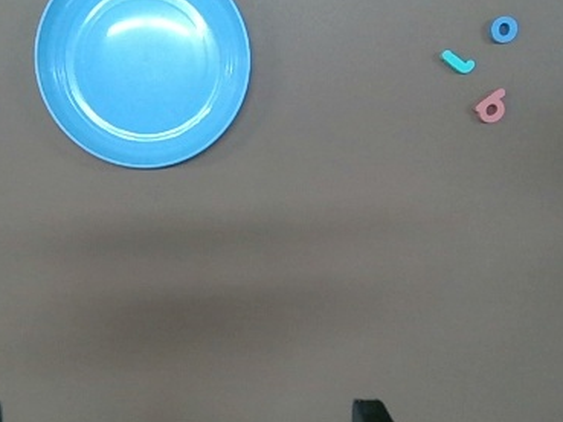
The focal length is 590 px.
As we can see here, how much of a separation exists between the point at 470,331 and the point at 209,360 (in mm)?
275

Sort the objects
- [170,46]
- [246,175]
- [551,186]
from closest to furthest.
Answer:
[170,46], [246,175], [551,186]

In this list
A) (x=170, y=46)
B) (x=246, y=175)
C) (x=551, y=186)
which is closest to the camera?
(x=170, y=46)

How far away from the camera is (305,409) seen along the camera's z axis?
64.6cm

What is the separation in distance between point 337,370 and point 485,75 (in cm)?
33.5

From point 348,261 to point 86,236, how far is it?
0.267 meters

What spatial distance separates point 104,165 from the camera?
0.566 metres

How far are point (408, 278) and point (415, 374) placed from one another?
4.23 inches

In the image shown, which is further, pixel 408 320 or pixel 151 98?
pixel 408 320

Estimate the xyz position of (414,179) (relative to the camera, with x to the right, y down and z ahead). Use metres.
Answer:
(0.130, -0.032, 0.606)

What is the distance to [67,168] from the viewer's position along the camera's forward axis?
1.846 ft

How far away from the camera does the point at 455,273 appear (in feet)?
2.075

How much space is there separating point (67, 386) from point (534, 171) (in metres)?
0.528

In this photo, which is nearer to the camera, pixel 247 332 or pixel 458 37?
pixel 458 37

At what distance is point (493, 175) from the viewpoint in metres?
0.615

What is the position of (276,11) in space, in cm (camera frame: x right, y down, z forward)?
(-0.5, -18.9, 55.5)

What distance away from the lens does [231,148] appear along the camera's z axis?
0.577m

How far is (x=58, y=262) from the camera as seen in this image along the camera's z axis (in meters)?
0.581

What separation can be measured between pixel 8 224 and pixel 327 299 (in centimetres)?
33.3

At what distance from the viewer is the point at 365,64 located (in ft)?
1.889

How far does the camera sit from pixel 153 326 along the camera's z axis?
1.990ft

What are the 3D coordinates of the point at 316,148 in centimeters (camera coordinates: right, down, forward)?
(3.3, -6.2, 58.8)
